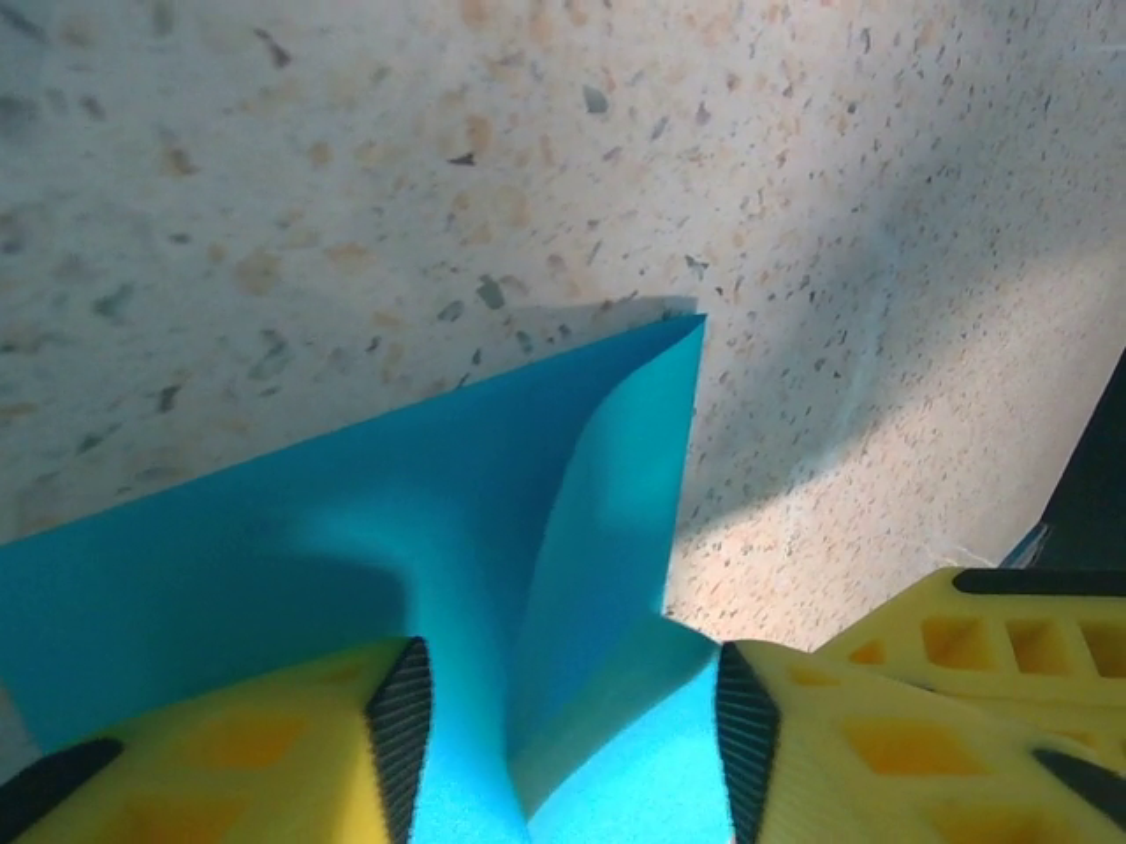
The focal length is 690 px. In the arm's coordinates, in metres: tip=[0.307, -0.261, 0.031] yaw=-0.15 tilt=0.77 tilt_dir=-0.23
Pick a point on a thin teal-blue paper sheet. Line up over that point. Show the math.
Thin teal-blue paper sheet: pixel (489, 519)
Going straight down, the gripper lands at: (498, 608)
Error right in the image ≈ 0.001 m
Error up in the image ≈ 0.016 m
Image right, in the arm's axes = (cos(yaw), sin(yaw)) = (cos(-0.15), sin(-0.15)) = (0.989, -0.149)
Image up, in the arm's axes = (-sin(yaw), cos(yaw)) = (0.149, 0.989)
Move = error right * image right + error up * image up = 0.001 * (0.989, -0.149) + 0.016 * (0.149, 0.989) = (0.003, 0.016) m
Goal = tip + move = (0.307, -0.261) + (0.003, 0.016) = (0.310, -0.245) m
Length of the move = sqrt(0.003^2 + 0.016^2) = 0.016 m
Lined up before the move (within 0.02 m)? 0.016 < 0.02, so yes
